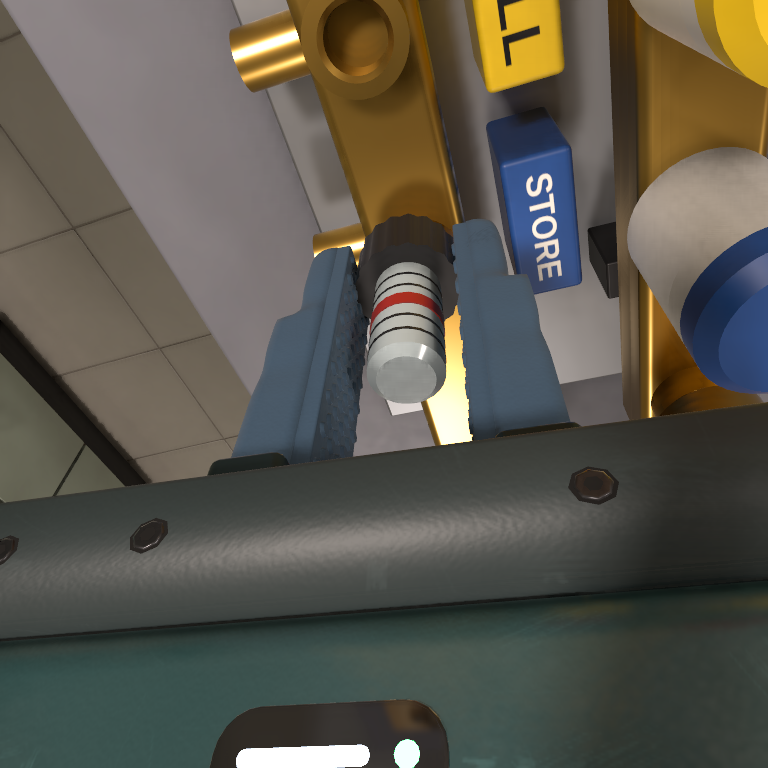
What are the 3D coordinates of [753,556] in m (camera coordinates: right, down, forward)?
(0.032, 0.015, 0.049)

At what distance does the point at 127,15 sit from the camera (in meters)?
0.200

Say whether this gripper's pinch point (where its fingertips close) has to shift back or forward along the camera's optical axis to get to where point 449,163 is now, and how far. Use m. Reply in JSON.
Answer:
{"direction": "forward", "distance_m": 0.032}

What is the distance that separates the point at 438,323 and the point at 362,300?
2.8 cm

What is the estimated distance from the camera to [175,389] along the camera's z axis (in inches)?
54.47

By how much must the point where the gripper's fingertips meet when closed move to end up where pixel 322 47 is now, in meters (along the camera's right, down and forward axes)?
(-0.022, -0.058, 0.001)

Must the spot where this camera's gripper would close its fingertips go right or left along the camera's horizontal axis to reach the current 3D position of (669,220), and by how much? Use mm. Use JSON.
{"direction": "right", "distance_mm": 66}

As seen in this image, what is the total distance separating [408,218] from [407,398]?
5.0cm

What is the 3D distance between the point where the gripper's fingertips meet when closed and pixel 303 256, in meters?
0.119

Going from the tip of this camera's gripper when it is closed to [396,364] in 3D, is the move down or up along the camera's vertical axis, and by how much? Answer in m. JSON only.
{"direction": "down", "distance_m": 0.026}

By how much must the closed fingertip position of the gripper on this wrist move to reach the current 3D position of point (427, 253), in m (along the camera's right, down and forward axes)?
(0.004, 0.000, -0.016)

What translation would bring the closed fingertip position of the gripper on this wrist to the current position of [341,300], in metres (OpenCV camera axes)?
(-0.016, 0.012, -0.023)

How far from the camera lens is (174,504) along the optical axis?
0.233ft

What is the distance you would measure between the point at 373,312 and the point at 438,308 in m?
0.014

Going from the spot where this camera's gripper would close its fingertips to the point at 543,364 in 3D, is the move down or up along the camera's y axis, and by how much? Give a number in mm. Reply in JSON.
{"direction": "down", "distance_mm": 27}

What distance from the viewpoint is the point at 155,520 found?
7.0 centimetres

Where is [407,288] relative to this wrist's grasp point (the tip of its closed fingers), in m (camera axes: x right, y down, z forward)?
(-0.001, 0.009, -0.023)

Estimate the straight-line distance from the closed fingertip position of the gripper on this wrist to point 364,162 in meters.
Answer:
0.051

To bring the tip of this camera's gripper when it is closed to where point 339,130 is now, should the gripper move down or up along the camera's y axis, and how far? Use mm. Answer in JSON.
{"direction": "up", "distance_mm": 47}

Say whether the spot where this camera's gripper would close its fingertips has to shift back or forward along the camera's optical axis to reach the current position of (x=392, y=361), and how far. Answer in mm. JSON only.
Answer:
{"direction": "back", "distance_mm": 38}
